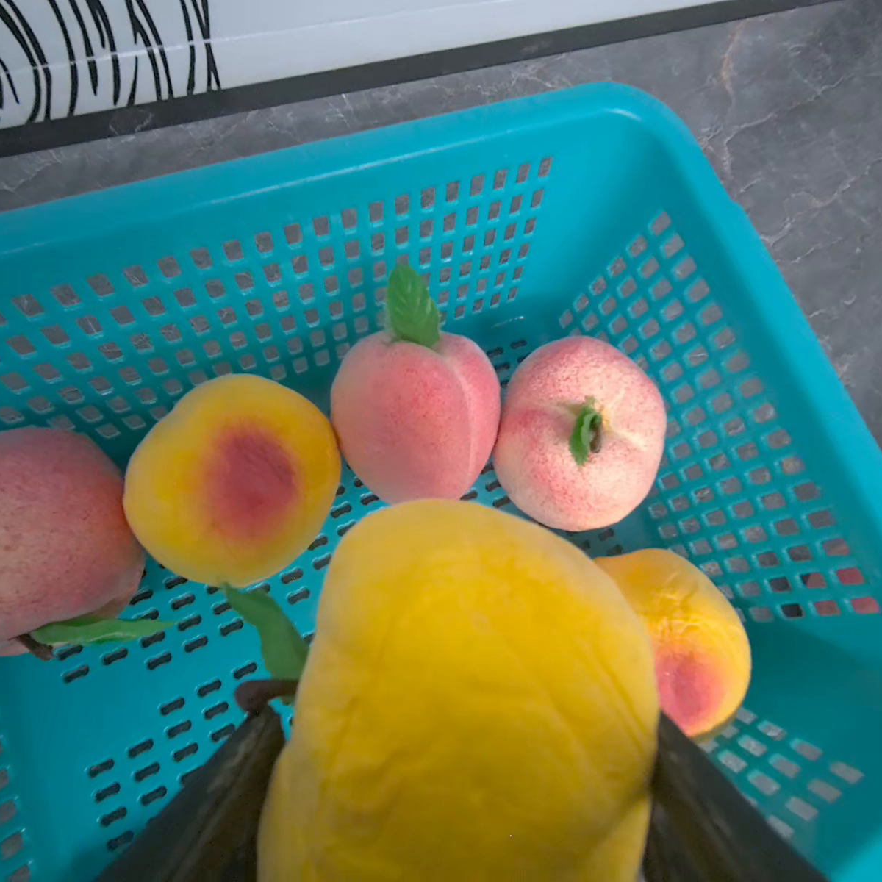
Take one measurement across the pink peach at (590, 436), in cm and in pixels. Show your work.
Actual span ≈ 6.8 cm
Edge pixels: (502, 417), (661, 451)
Apparent span = √((661 − 502)² + (451 − 417)²) = 163 px
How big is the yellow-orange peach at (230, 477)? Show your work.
Actual span ≈ 6.4 cm
Edge pixels: (167, 415), (303, 549)
Apparent span = √((303 − 167)² + (549 − 415)²) = 191 px
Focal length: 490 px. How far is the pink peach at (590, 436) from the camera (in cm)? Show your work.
Depth = focal length × actual span / apparent span = 490 × 6.8 / 163 = 20.4 cm
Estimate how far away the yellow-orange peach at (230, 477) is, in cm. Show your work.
Depth = focal length × actual span / apparent span = 490 × 6.4 / 191 = 16.4 cm
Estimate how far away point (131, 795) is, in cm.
19.8
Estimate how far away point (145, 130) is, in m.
0.29
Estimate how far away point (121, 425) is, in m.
0.21
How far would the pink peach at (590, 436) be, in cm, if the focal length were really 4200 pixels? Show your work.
Depth = focal length × actual span / apparent span = 4200 × 6.8 / 163 = 175.2 cm
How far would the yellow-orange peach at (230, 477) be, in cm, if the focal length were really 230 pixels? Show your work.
Depth = focal length × actual span / apparent span = 230 × 6.4 / 191 = 7.7 cm
